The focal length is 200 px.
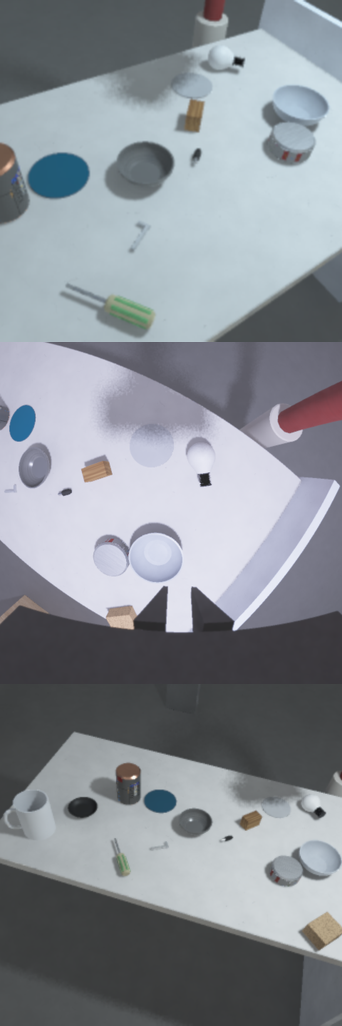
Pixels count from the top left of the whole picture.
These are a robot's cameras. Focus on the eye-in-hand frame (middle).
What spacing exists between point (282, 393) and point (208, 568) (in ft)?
3.657

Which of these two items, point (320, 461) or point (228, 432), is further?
point (320, 461)

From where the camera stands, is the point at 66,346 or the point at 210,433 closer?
the point at 210,433

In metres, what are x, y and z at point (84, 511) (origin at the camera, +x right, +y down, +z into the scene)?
(-0.200, -0.004, 0.441)

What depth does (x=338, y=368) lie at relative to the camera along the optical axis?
82.6 centimetres

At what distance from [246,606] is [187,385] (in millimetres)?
1061

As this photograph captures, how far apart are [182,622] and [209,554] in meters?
0.213

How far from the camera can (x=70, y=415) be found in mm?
397

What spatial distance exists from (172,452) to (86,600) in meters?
0.448

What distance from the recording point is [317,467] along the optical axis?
3.261 feet

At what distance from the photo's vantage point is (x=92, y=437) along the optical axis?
0.406 metres

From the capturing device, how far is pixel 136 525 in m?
0.442

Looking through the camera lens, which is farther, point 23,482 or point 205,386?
point 205,386

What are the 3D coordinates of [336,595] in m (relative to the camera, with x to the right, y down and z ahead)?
(1.373, 0.688, 1.171)

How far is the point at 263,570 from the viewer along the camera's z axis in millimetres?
380

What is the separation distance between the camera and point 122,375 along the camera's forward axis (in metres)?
0.375

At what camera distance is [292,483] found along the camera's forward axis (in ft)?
1.338
